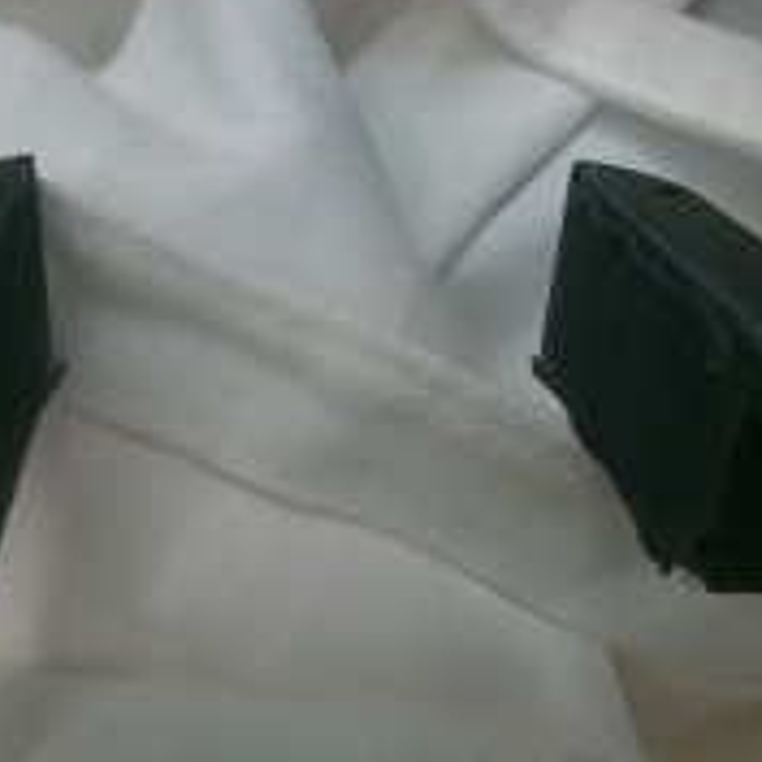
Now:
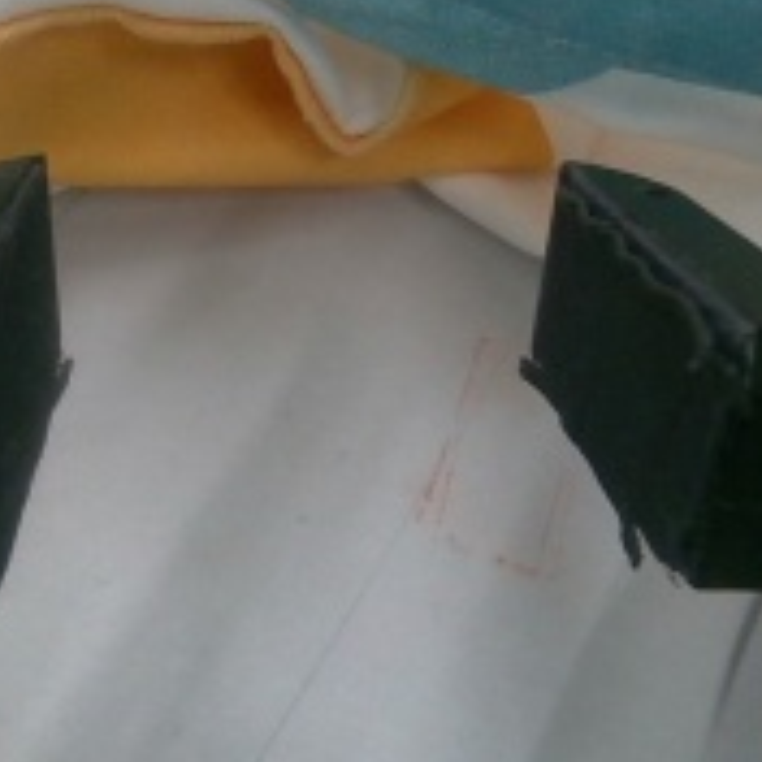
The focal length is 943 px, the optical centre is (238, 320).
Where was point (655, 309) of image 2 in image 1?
on the gripper
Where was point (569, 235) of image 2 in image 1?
on the gripper
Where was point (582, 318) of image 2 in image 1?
on the gripper
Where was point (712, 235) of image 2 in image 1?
on the gripper
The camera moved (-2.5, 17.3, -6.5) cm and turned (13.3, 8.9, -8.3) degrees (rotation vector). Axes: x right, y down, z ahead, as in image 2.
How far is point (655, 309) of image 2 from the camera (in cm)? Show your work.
In image 1: it moves with the camera, so can't triangulate
Estimated depth ≈ 8.9 cm
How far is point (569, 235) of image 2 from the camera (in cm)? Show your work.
In image 1: it moves with the camera, so can't triangulate
Estimated depth ≈ 10.6 cm
